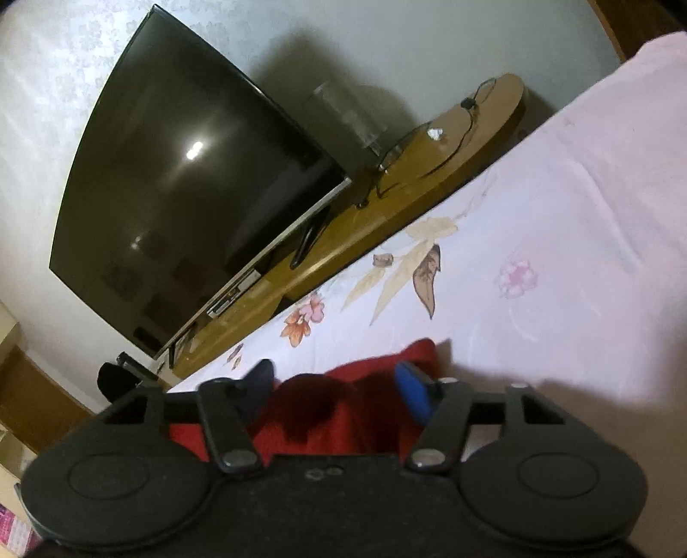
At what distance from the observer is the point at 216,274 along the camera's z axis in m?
0.92

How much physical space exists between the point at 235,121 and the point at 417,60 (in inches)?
20.86

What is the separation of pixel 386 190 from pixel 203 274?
1.979 feet

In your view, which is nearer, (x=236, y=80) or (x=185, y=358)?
(x=236, y=80)

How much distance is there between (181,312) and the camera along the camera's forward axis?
40.99 inches

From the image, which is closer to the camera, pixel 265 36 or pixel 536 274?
pixel 536 274

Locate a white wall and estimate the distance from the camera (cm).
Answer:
(387,39), 67.3 cm

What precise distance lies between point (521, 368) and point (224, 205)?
79.4 centimetres

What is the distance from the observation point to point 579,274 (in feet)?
0.42

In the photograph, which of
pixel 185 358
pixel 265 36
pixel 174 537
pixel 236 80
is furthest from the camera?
pixel 185 358

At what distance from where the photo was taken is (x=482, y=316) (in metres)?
0.16

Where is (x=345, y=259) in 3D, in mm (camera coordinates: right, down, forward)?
(11, -66, 638)

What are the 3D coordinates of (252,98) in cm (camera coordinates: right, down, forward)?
(-19.3, -43.0, 59.5)

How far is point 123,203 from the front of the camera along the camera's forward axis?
30.53 inches

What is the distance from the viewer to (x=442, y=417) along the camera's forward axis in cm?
7.4

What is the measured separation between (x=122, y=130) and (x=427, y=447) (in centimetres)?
95.2

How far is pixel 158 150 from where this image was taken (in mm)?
676

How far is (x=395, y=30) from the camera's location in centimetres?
65.1
